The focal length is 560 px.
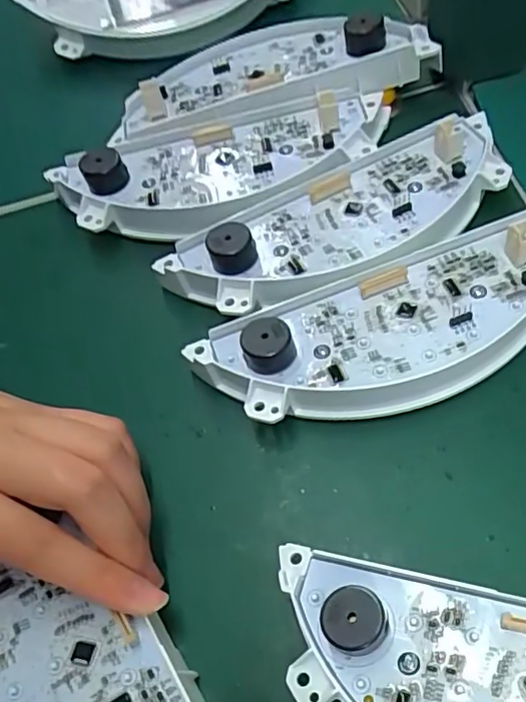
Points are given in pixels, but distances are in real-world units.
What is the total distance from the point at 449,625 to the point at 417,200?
203mm

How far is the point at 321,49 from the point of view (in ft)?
1.227

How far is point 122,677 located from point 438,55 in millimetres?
343

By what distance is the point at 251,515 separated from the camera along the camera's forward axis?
221mm

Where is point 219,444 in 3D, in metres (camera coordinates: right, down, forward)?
(-0.018, 0.042, 0.244)

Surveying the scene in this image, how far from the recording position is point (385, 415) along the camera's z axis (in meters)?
0.233

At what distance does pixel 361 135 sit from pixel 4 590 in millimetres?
269

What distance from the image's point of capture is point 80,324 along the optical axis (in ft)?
1.008

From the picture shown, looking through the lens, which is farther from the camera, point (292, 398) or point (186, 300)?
point (186, 300)

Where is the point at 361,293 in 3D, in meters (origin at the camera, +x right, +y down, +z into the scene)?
(0.044, -0.021, 0.258)

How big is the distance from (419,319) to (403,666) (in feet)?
0.470

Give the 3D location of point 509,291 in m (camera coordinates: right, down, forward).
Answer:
(0.107, -0.023, 0.244)

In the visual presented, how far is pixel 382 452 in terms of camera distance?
223mm

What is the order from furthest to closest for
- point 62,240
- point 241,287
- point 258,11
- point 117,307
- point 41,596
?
point 258,11 > point 62,240 > point 117,307 > point 241,287 > point 41,596

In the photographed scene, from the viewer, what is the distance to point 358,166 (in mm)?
310

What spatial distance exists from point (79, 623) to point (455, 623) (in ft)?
0.434

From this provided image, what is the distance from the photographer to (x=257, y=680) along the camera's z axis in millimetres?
180

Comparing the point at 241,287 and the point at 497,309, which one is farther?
the point at 241,287

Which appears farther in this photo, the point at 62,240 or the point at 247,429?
the point at 62,240

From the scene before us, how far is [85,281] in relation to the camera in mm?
323

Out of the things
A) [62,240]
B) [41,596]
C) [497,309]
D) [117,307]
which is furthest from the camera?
[62,240]

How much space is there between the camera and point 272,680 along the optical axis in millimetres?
179

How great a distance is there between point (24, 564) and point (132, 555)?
0.108 feet
